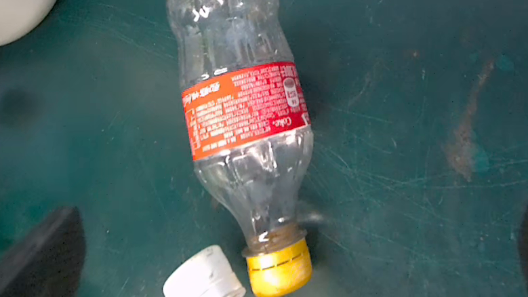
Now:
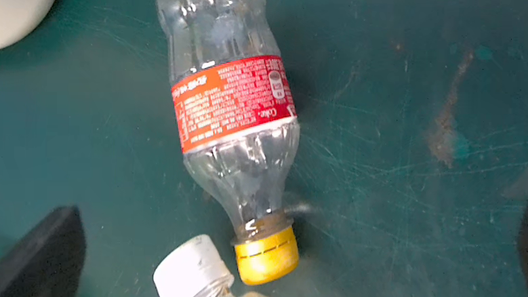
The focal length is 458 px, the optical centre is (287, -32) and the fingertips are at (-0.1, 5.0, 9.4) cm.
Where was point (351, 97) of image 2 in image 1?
[366, 105]
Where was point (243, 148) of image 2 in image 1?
[256, 157]
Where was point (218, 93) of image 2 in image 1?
[231, 101]
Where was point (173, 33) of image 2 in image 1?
[184, 36]
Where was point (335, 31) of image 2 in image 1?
[349, 36]
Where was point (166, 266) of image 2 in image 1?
[176, 279]
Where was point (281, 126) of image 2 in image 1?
[295, 135]
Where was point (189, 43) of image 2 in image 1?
[201, 47]
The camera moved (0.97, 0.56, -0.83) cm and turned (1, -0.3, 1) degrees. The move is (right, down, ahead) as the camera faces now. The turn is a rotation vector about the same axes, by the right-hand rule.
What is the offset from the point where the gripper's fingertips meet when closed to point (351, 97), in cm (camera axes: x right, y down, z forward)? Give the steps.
Same point in image 1: (366, 105)
Lens distortion: small
Without the rotation = (366, 105) rotated by (-1, 0.3, -1) degrees = (371, 112)
Shift in x = 371 − 351 = 20 px
Pixels from centre = 371 − 287 = 84 px
Depth = (focal length × move right − pixels from centre × move ahead) ÷ shift = (458 × 0.97 − 84 × (-0.83)) ÷ 20 = (444.26 − (-69.72)) ÷ 20 = 513.98 ÷ 20 = 25.7 cm
Right of the camera ≈ 3.6 cm
Down from the camera ≈ 6.8 cm
Offset = (right, down, depth) − fingertips = (3.6, 6.8, 25.7) − (-0.1, 5.0, 9.4) = (3.7, 1.8, 16.3) cm
Between the fingers? no
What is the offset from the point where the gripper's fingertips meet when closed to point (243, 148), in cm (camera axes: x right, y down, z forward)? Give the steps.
Same point in image 1: (256, 157)
Lens distortion: small
Without the rotation = (256, 157) rotated by (-1, 0.3, -1) degrees = (262, 167)
Shift in x = 262 − 243 = 19 px
Pixels from centre = 262 − 287 = -25 px
Depth = (focal length × move right − pixels from centre × move ahead) ÷ shift = (458 × 0.97 − (-25) × (-0.83)) ÷ 19 = (444.26 − 20.75) ÷ 19 = 423.51 ÷ 19 = 22.3 cm
Right of the camera ≈ -2.1 cm
Down from the camera ≈ 8.2 cm
Offset = (right, down, depth) − fingertips = (-2.1, 8.2, 22.3) − (-0.1, 5.0, 9.4) = (-2.0, 3.2, 12.9) cm
Between the fingers? no
